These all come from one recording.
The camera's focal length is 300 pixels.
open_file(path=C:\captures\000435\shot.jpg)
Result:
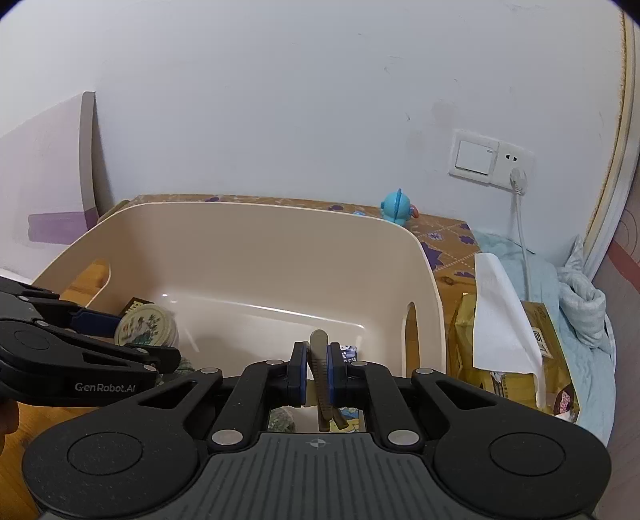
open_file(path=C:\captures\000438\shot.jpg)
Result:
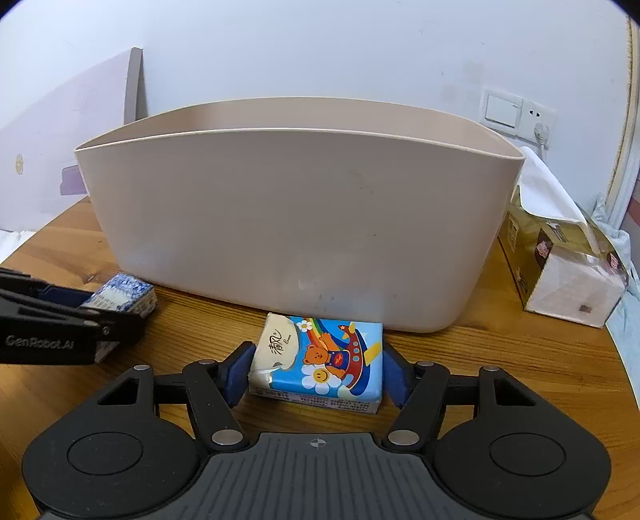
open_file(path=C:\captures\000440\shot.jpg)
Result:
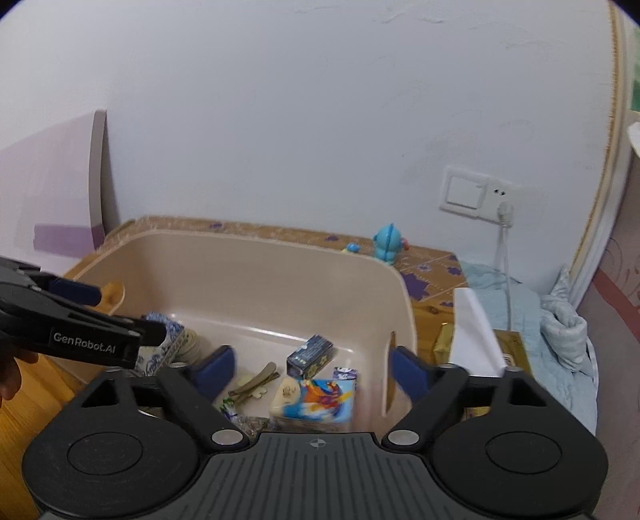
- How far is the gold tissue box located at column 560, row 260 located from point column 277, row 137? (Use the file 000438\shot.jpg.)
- 8.0 inches
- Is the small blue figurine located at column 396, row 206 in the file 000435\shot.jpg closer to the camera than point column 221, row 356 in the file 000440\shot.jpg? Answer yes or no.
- no
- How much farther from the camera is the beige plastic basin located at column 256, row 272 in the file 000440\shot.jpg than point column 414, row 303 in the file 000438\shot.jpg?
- 6.4 inches
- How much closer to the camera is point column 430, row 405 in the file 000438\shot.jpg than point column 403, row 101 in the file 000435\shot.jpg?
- 14.2 inches
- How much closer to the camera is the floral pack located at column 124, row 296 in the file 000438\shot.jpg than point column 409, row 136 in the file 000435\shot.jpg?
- 11.8 inches
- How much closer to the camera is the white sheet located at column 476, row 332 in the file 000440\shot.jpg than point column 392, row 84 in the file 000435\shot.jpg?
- 6.2 inches
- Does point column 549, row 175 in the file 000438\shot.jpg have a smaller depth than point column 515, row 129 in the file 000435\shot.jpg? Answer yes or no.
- yes
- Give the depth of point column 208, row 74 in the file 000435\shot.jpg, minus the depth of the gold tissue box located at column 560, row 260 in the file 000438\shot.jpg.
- 10.7 inches
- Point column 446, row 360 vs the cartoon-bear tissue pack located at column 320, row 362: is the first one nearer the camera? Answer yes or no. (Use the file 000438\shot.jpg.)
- no
